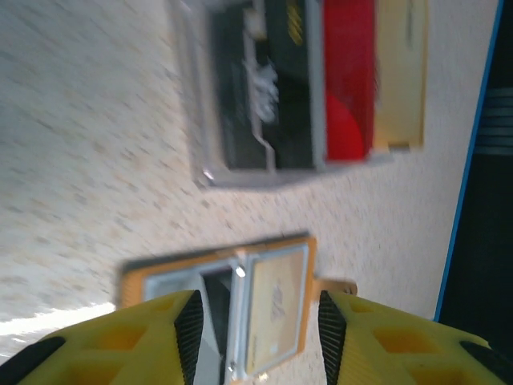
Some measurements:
Operator: vertical offset, wrist-cam image, gripper line to the beige card at (276, 308)
Robot: Down: 0.111 m
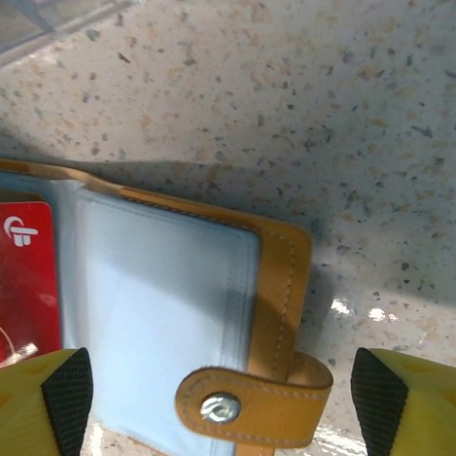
Operator: vertical offset, wrist-cam image, gripper line to the snap strap at (239, 409)
Robot: Down: 0.017 m
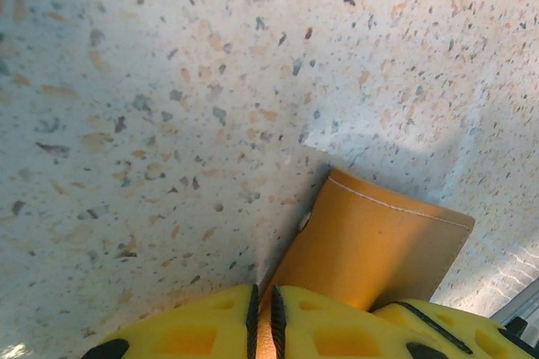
Operator: vertical offset, wrist-cam image, gripper line to the card holder at (372, 246)
Robot: Up: 0.010 m
